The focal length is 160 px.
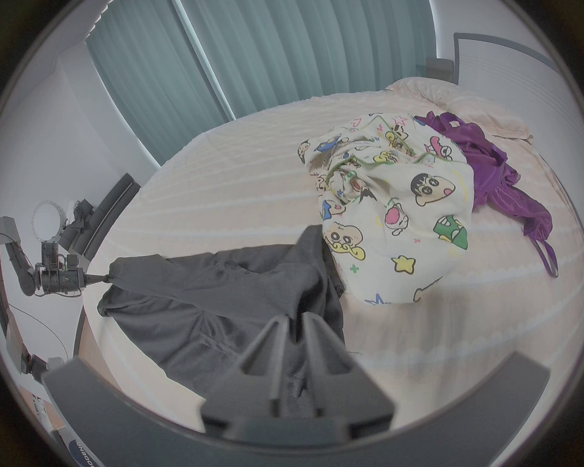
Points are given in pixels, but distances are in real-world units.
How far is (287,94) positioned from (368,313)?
1.510m

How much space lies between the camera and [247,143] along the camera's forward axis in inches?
20.69

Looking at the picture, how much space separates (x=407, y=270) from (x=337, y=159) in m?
0.179

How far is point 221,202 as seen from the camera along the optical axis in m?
0.333

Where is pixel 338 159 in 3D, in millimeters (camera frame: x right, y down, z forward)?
(70, -111, 219)

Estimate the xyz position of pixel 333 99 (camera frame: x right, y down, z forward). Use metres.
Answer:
(0.215, -0.693, 0.654)

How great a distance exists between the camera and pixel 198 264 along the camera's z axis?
23.0 centimetres

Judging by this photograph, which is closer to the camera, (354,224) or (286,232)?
(354,224)

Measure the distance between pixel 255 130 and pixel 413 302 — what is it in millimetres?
761

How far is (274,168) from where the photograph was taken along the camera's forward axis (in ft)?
1.157

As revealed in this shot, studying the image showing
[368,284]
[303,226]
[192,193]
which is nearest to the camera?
[368,284]

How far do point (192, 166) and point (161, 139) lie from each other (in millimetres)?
1824

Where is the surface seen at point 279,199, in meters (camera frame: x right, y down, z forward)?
(-0.021, -0.060, 0.279)

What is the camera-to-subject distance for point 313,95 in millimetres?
1008

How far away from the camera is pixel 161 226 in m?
0.370

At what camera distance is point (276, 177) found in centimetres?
32.7

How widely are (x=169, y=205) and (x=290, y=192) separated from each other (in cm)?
41.9

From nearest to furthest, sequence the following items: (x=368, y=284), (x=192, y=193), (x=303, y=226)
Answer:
(x=368, y=284)
(x=303, y=226)
(x=192, y=193)

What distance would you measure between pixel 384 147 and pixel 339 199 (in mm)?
97

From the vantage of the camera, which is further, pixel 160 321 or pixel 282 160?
pixel 282 160

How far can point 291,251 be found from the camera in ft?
0.573

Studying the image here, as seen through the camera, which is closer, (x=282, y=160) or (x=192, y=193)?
(x=282, y=160)

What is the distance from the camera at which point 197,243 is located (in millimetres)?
278
